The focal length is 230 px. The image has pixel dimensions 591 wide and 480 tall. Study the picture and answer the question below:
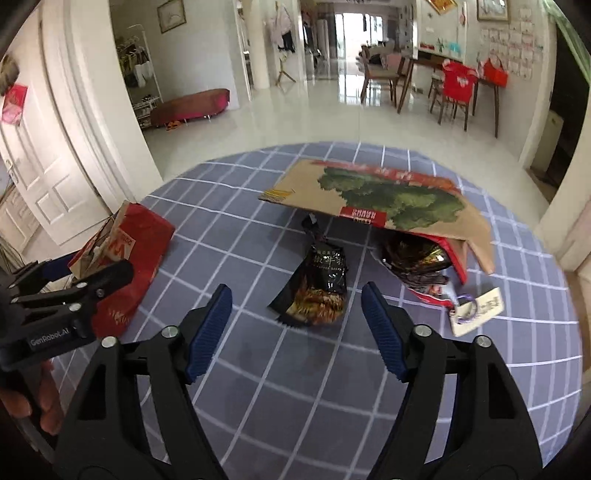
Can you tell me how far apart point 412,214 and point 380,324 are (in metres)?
0.074

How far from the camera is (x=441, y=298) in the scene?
0.393 ft

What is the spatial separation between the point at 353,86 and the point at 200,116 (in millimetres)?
2466

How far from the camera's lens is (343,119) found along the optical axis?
7.015ft

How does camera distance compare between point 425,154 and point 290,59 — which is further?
point 290,59

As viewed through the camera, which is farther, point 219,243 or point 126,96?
point 126,96

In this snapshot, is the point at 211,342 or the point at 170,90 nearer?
the point at 211,342

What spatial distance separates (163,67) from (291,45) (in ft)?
7.126

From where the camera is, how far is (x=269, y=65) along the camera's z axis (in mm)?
3221

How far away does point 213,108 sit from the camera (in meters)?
2.464

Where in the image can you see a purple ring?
(472, 301)

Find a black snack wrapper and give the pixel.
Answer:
(318,288)

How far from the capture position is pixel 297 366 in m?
0.110

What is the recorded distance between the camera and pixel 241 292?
14.7 centimetres

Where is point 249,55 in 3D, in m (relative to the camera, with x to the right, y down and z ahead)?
(-0.784, -2.865, 2.933)

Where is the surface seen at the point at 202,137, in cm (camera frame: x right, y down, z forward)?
(-100.8, -96.4, 216.2)

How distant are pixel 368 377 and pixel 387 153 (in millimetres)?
246

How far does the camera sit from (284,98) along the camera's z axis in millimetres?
2866

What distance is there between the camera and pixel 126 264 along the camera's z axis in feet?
0.422
